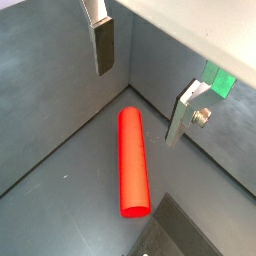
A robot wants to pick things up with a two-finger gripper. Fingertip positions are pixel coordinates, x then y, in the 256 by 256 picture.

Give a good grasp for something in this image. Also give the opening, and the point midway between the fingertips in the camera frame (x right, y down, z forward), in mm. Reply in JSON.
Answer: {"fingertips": [[113, 162], [150, 160]], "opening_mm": 70, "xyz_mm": [13, 46, 299]}

